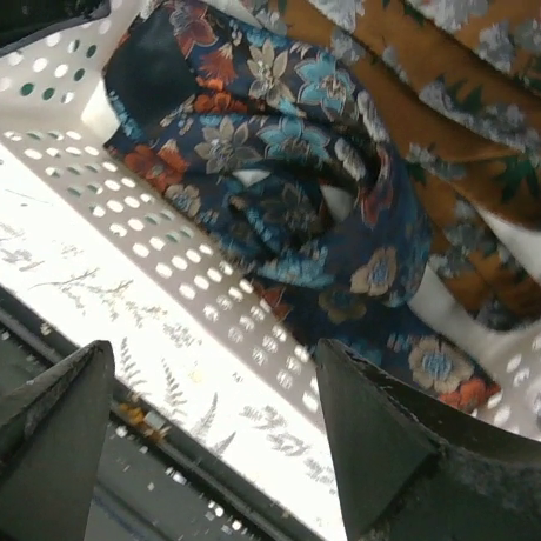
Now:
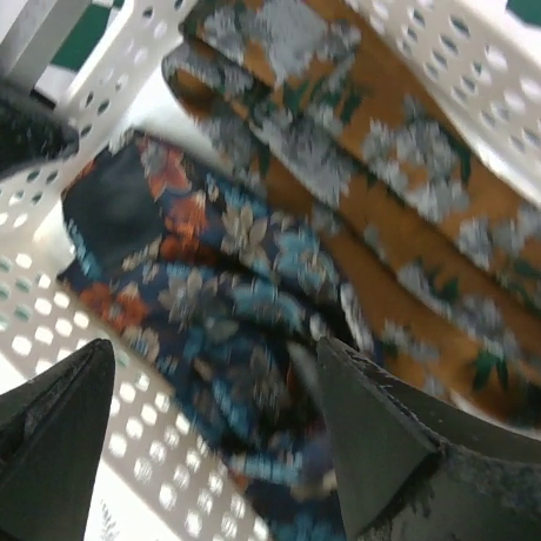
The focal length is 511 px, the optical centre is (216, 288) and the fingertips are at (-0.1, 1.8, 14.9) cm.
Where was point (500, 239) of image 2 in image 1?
[522, 41]
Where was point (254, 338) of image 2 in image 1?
[286, 177]
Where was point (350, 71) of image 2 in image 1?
out of view
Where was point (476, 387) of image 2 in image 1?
[505, 199]
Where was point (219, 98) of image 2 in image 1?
out of view
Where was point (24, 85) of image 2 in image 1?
out of view
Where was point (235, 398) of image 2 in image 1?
[268, 220]
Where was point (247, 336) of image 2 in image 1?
[279, 177]
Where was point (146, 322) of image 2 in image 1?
[187, 178]
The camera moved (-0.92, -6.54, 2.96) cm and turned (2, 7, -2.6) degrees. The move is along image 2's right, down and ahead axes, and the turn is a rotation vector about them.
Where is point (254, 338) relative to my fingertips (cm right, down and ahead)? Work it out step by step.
In image 1: (286, 177)
Lens distortion: small
With the camera's turn undone = (286, 177) rotated by (-2, -7, 2.6) degrees = (227, 198)
Parallax in y = 198 - 338 = -140 px
Pixels from centre = 198 - 288 = -90 px
Depth = (focal length * move down - pixels from centre * move ahead) / parallax = (511 * (-6.54) - (-90) * 2.96) / (-140) = (-3341.94 - (-266.4)) / (-140) = -3075.54 / (-140) = 22.0 cm
Right of the camera = (x - centre x) * depth / focal length = (254 - 216) * 22.0 / 511 = 1.6 cm
Down from the camera = (y - centre y) * depth / focal length = (338 - 288) * 22.0 / 511 = 2.2 cm
From the fingertips = (right, down, depth) - fingertips = (1.6, 2.2, 22.0) - (-0.1, 1.8, 14.9) = (1.7, 0.4, 7.1) cm
Between the fingers? no
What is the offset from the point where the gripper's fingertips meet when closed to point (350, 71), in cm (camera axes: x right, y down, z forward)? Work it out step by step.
In image 1: out of view, so can't triangulate
Estimated depth ≈ 19.8 cm
Right of the camera = (x - centre x) * depth / focal length = (350 - 216) * 19.8 / 511 = 5.2 cm
Down from the camera = (y - centre y) * depth / focal length = (71 - 288) * 19.8 / 511 = -8.4 cm
From the fingertips = (right, down, depth) - fingertips = (5.2, -8.4, 19.8) - (-0.1, 1.8, 14.9) = (5.3, -10.2, 4.9) cm
Between the fingers? no
